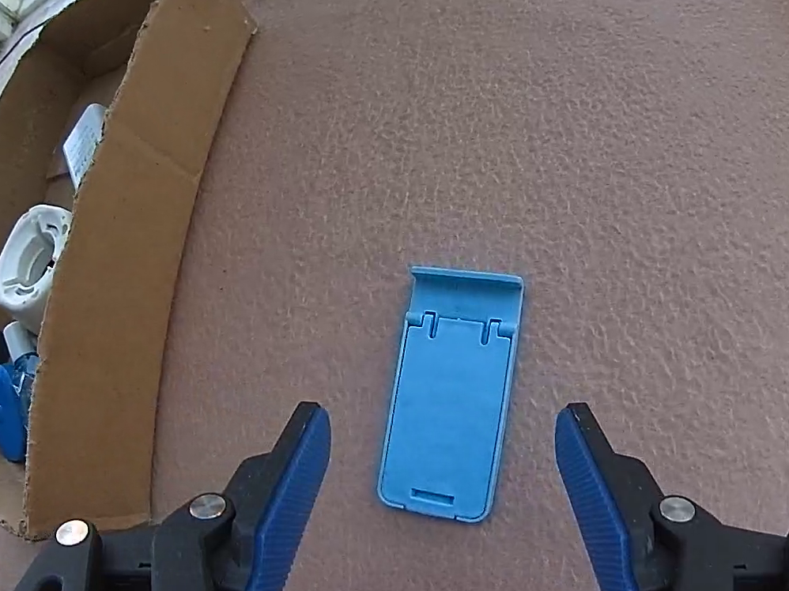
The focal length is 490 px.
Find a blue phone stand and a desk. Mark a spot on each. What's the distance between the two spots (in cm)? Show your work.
Blue phone stand: at (451, 394), depth ≈ 14.8 cm
Desk: at (716, 212), depth ≈ 14.6 cm
Offset across the image ≈ 10.7 cm
Depth offset = 14.8 − 14.6 = 0.2 cm
Distance = √(offset across the image² + depth offset²) = √(10.7² + 0.2²) = 10.7 cm
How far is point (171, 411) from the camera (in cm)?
17.5
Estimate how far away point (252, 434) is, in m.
0.164
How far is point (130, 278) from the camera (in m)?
0.157
